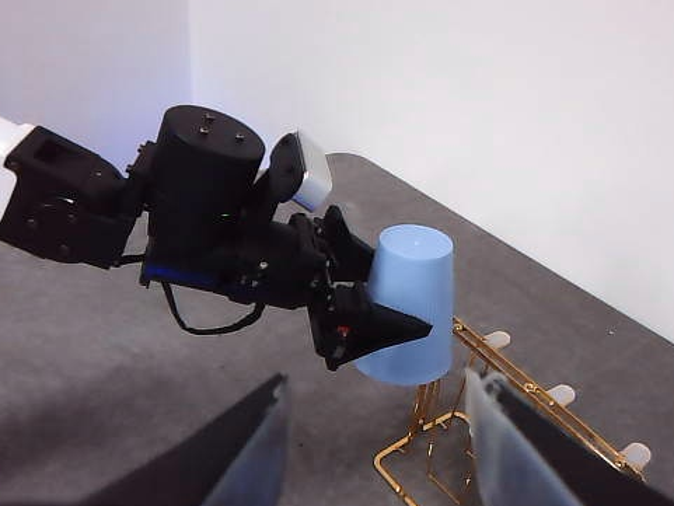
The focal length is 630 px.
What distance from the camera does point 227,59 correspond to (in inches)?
54.66

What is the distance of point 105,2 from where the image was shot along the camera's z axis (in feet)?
4.16

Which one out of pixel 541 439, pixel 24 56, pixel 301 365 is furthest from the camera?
pixel 24 56

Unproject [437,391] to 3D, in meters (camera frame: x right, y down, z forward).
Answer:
(0.117, 0.161, 0.722)

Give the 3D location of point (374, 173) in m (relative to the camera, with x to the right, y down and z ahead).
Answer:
(0.069, -0.146, 1.152)

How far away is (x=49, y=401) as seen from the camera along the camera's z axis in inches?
26.57

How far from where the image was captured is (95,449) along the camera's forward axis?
24.89 inches

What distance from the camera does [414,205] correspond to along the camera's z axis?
107.2 centimetres

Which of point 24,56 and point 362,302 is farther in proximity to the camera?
point 24,56

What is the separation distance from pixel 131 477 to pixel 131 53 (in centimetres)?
139.9

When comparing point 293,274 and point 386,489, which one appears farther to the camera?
point 386,489

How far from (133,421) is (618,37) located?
712mm

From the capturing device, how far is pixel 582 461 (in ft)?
0.30

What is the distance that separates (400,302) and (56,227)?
0.22 meters

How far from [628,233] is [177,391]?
0.61m

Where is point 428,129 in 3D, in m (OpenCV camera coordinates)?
(0.152, -0.206, 1.050)

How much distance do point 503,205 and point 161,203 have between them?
0.69 meters

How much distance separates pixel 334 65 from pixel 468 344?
2.443 ft

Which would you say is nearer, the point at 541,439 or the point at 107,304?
the point at 541,439

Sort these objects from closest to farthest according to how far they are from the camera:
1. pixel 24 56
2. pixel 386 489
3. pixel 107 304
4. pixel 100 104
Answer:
pixel 386 489
pixel 107 304
pixel 24 56
pixel 100 104

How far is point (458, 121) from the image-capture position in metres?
0.99

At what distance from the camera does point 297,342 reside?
779mm

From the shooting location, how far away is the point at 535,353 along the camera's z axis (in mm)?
796
